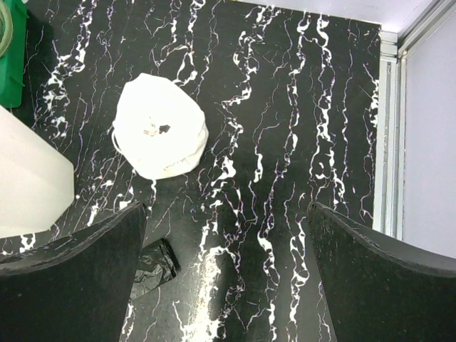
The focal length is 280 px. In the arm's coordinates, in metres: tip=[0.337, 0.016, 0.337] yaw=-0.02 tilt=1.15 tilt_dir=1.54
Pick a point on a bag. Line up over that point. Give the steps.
Bag: pixel (160, 133)
Going straight down, the gripper lands at: (226, 240)
Error right in the image ≈ -0.095 m
Error up in the image ≈ 0.146 m
Image right, in the arm's axes = (cos(yaw), sin(yaw)) = (cos(-0.02), sin(-0.02)) = (1.000, -0.020)
Image up, in the arm's axes = (-sin(yaw), cos(yaw)) = (0.020, 1.000)
Move = error right * image right + error up * image up = -0.095 * (1.000, -0.020) + 0.146 * (0.020, 1.000) = (-0.092, 0.148) m
Target = tip + move = (0.337, 0.016) + (-0.092, 0.148) = (0.245, 0.164) m
Length of the move = sqrt((-0.092)^2 + 0.148^2) = 0.174 m
Already lined up (within 0.02 m)? 0.174 >= 0.02, so no
